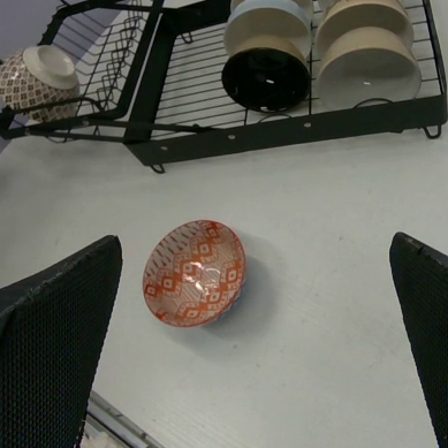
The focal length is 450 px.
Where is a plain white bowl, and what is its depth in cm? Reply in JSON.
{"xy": [263, 15], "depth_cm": 56.8}
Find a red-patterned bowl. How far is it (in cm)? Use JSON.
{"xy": [196, 268], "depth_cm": 51.6}
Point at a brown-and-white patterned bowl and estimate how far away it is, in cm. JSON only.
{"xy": [35, 76], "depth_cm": 58.0}
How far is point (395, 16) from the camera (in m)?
0.50
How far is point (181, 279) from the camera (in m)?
0.51
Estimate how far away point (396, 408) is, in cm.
39.1
